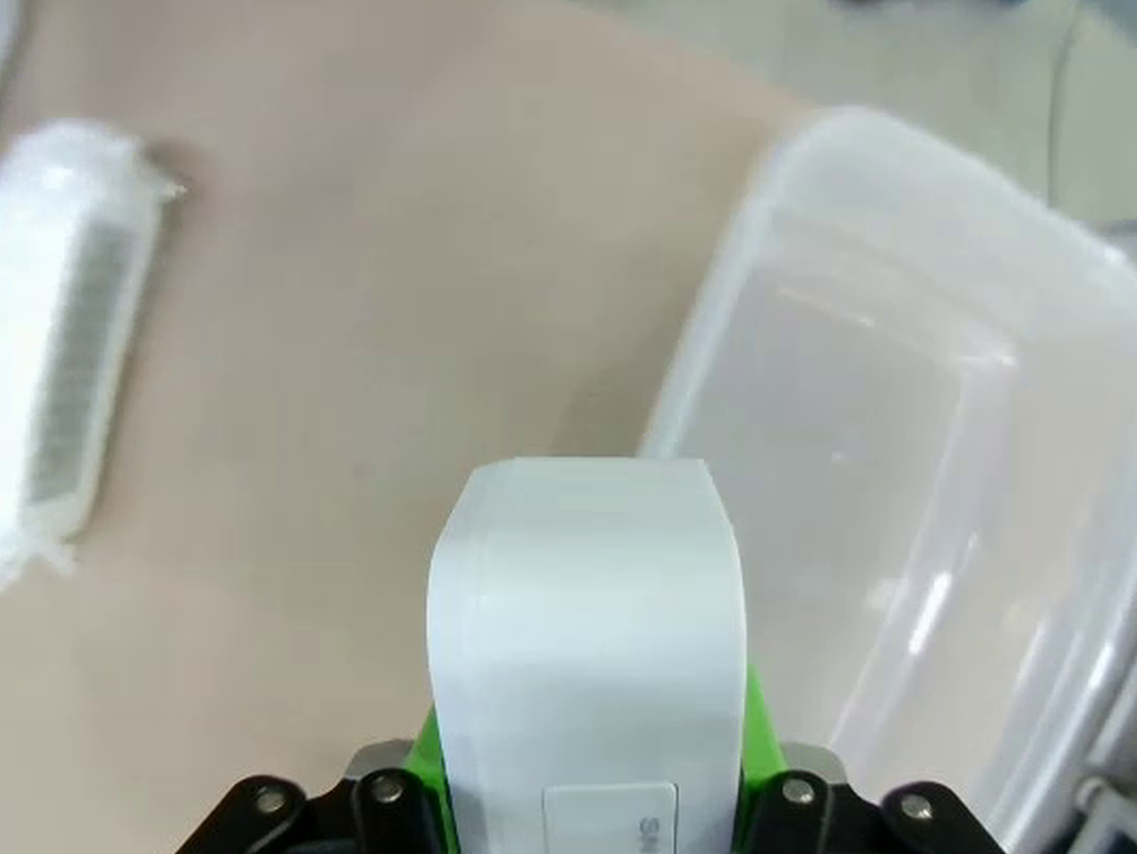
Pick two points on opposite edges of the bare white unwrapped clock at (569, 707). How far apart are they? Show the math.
True size ≈ 4.3 cm
Endpoints: (436, 707), (743, 707)
Size in the image = 743 - 436 = 307 px
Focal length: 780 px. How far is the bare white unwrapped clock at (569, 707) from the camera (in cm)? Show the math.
Depth = focal length · true size / size in the image = 780 · 4.3 / 307 = 10.9 cm
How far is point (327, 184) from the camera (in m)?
0.299
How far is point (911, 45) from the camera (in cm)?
120.7
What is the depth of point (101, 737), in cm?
32.5
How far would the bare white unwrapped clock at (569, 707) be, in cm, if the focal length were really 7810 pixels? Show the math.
Depth = focal length · true size / size in the image = 7810 · 4.3 / 307 = 109.4 cm
